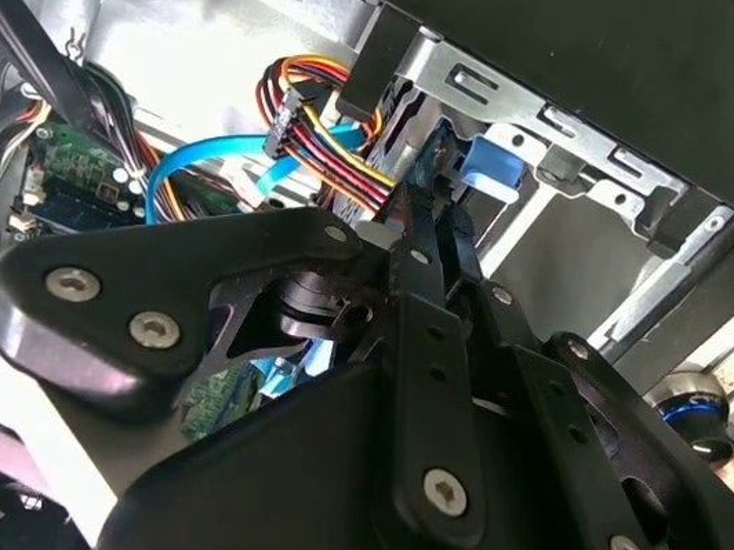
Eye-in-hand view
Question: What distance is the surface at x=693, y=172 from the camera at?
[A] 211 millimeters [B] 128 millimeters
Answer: B

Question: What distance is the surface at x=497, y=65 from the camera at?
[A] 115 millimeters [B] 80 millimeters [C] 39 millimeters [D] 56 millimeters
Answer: A

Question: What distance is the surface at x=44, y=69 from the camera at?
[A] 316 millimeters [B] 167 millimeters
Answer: B

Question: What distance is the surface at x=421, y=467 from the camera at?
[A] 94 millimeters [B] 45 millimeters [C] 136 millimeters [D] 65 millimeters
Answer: D

